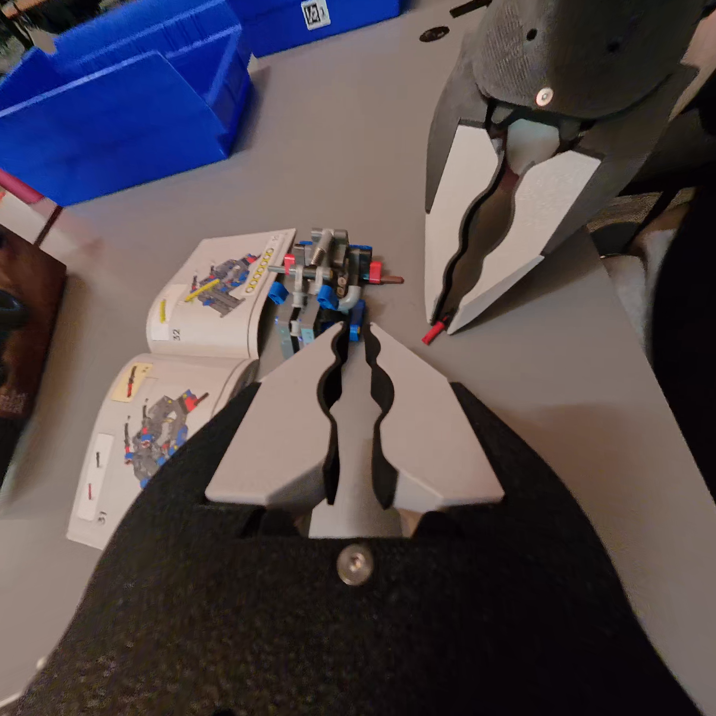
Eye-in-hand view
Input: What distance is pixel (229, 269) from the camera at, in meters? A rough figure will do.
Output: 0.26 meters.
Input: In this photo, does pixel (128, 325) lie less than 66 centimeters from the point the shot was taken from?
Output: Yes.
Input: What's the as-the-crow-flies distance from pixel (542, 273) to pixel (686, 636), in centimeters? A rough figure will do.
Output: 18 centimeters.
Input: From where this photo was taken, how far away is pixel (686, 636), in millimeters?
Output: 116 millimeters.
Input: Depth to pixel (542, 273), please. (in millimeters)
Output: 196 millimeters.
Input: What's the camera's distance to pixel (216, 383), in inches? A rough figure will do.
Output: 8 inches.
